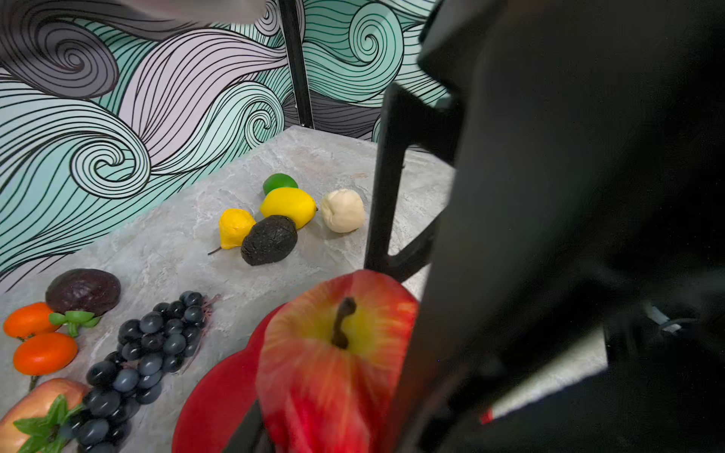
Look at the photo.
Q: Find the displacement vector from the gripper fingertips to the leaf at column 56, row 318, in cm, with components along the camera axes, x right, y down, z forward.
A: [-34.0, 3.9, 19.4]
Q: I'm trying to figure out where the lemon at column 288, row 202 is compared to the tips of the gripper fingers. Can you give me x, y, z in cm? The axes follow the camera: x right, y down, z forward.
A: [-10.5, -9.5, 29.7]
